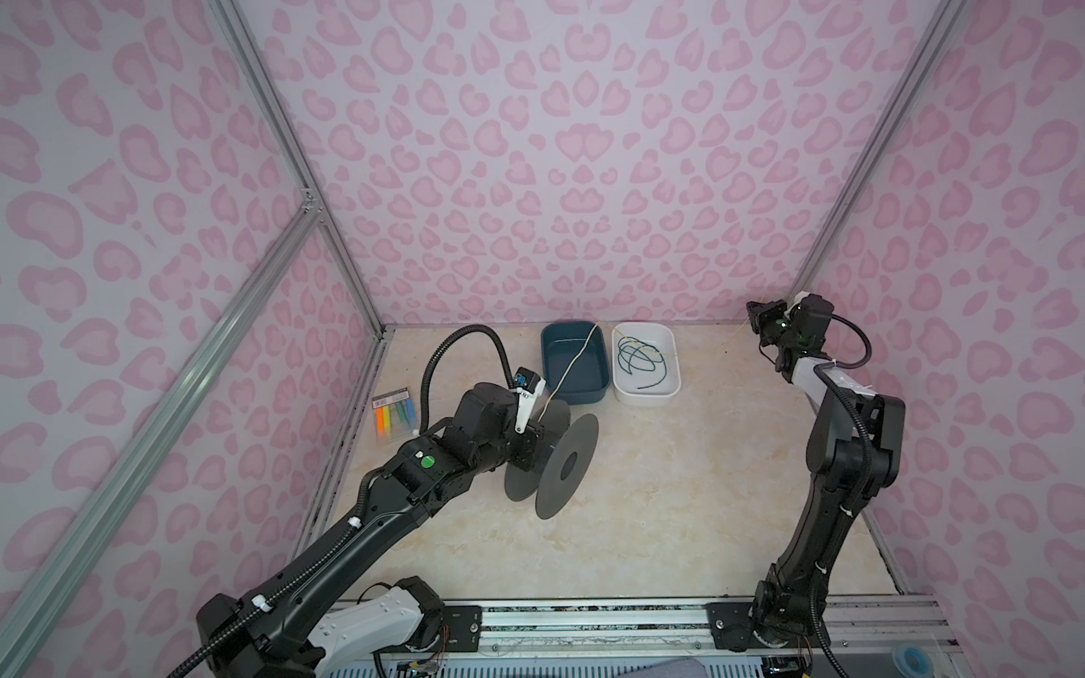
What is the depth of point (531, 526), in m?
0.870
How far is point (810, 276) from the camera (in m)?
1.110
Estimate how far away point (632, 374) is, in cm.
111.4
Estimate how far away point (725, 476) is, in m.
0.941
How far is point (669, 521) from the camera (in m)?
0.873
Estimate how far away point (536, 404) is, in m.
0.641
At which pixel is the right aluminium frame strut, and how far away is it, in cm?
(815, 262), 107.8 cm
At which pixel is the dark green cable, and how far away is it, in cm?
(663, 357), 115.0 cm
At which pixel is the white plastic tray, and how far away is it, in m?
(646, 366), 1.120 m
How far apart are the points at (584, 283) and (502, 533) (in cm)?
66.5
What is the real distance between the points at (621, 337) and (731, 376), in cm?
30.7
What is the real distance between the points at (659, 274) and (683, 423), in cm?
40.1
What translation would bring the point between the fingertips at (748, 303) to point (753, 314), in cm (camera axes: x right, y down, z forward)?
-2.8, 3.8, -8.8
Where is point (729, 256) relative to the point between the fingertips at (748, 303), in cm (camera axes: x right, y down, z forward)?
-0.6, -13.4, 9.9
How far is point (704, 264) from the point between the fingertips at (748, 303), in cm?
17.7
